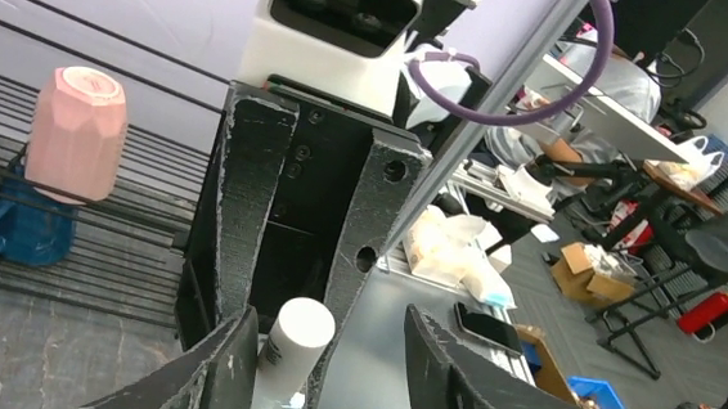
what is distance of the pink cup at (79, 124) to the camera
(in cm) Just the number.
44.1
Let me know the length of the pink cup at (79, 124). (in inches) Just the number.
4.6
